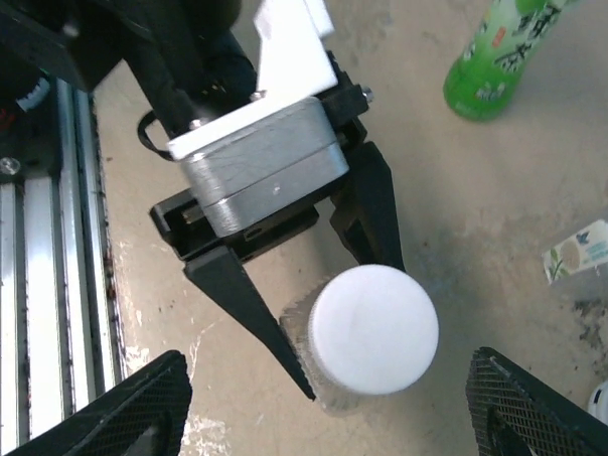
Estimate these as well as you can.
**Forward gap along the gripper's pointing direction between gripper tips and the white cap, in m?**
0.022 m.

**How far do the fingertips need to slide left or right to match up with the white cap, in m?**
0.014 m right.

